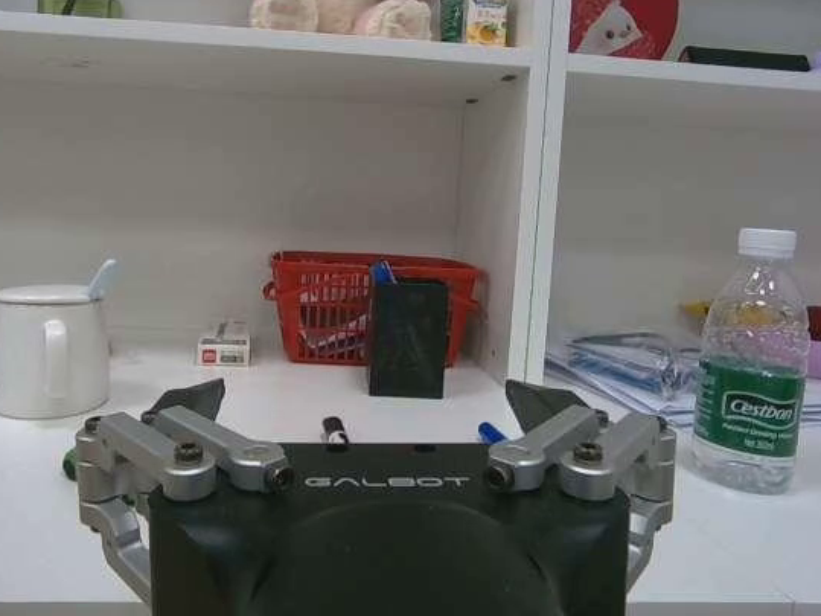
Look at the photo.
1. distance camera the bottle at column 751, row 374
Use inches.
The distance from the camera to the bottle at column 751, row 374 is 15 in.
2. What's your best estimate of how long the bottle at column 751, row 374 is? Use inches.
The object referred to as the bottle at column 751, row 374 is roughly 7 in long.
3. How far into the scene is the shelves at column 367, row 398, counting from the camera? Use inches.
The camera depth at the shelves at column 367, row 398 is 22 in.
